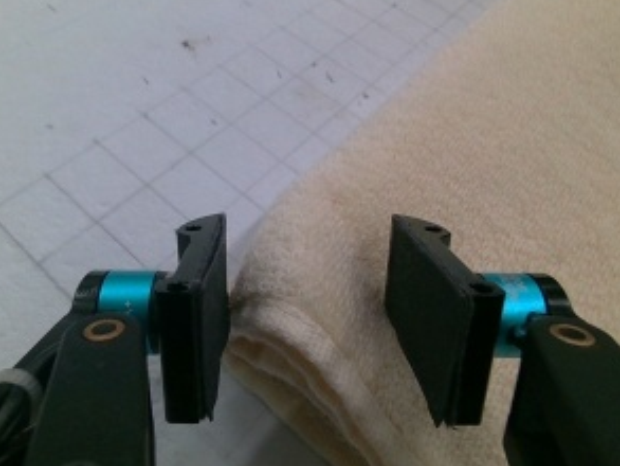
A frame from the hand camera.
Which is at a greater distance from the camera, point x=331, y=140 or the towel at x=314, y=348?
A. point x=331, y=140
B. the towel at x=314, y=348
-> A.
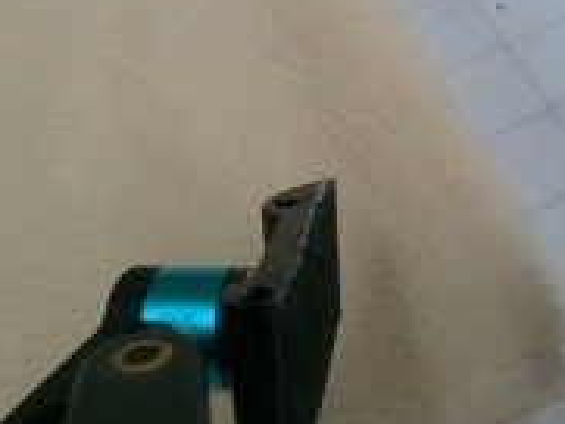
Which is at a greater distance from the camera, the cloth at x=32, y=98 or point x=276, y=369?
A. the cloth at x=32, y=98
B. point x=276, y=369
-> A.
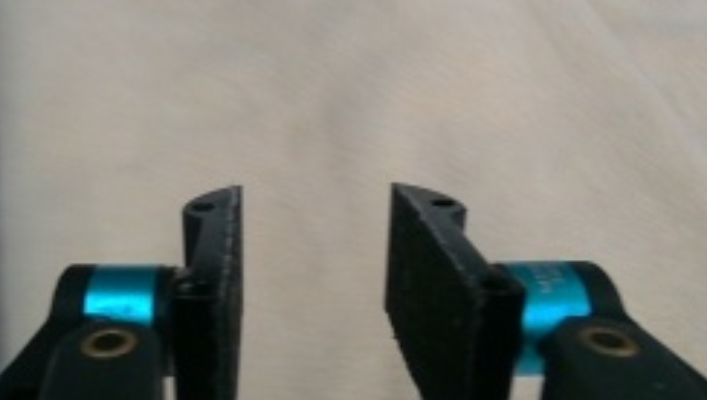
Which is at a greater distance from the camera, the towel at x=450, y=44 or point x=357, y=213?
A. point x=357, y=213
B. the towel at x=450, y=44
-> B.
